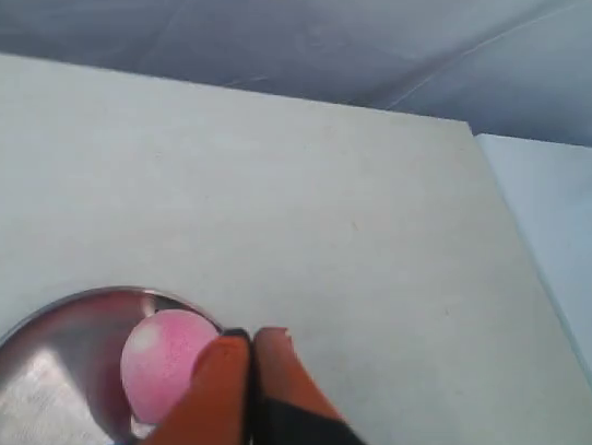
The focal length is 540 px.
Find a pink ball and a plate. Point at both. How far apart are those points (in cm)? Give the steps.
Pink ball: at (163, 363), depth ≈ 37.3 cm
Plate: at (31, 367), depth ≈ 38.3 cm
Gap in the image plane ≈ 9.5 cm
Depth gap = 38.3 − 37.3 = 1.0 cm
Straight-line distance = √(gap in the image plane² + depth gap²) = √(9.5² + 1.0²) = 9.6 cm
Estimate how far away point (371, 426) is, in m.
0.554
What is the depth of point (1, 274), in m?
0.395
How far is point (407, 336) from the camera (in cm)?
65.3
